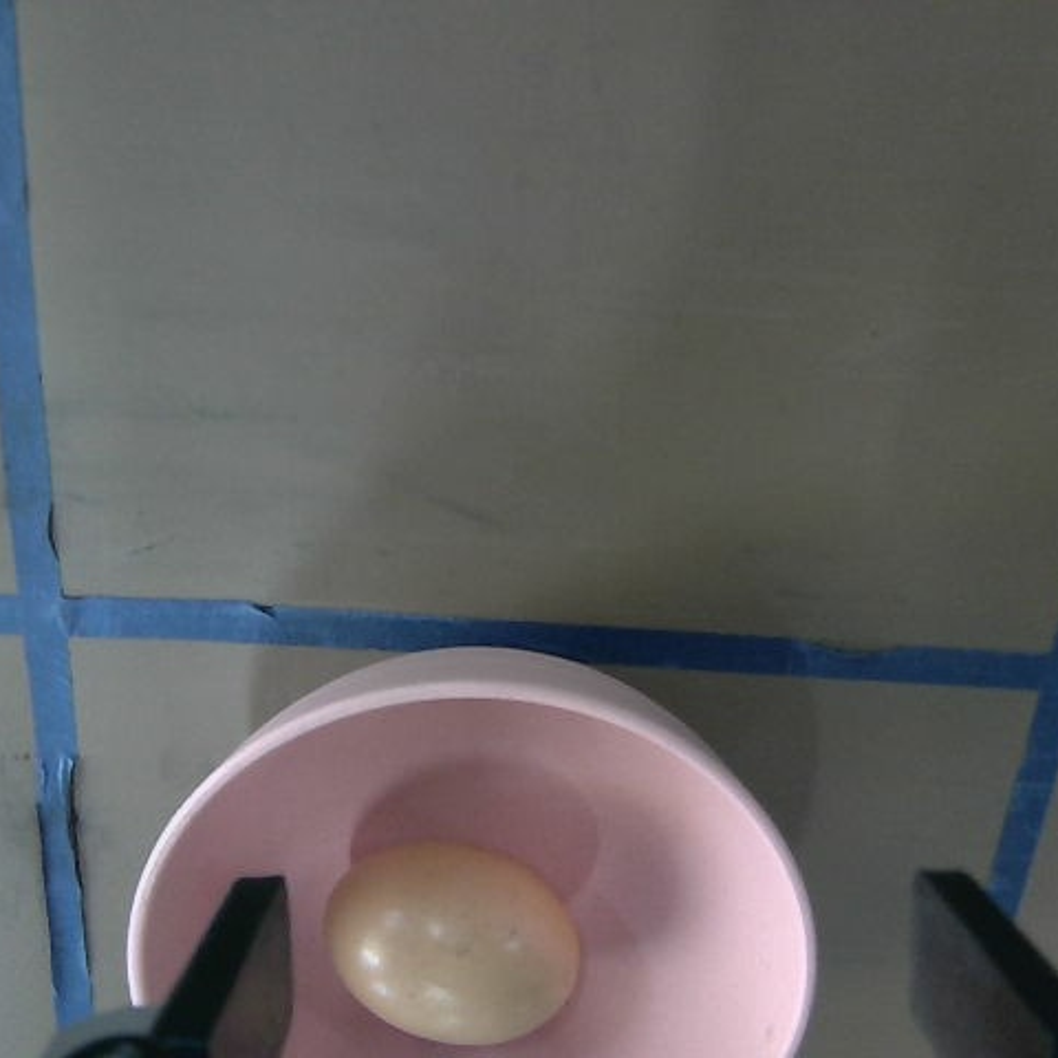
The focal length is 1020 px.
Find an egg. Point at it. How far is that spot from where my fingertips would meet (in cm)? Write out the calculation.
Where the fingertips would meet: pixel (594, 898), depth ≈ 16.0 cm
Egg: pixel (452, 942), depth ≈ 22.4 cm
Forward = object depth - fingertip depth = 22.4 - 16.0 = 6.4 cm
Right of the fingertips ≈ -2.6 cm
Down from the fingertips ≈ 3.3 cm
Straight-line distance = √(forward² + right² + down²) = √(6.4² + (-2.6)² + 3.3²) = 7.7 cm
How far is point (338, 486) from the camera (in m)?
0.223
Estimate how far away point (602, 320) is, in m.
0.213
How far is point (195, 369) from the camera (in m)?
0.216
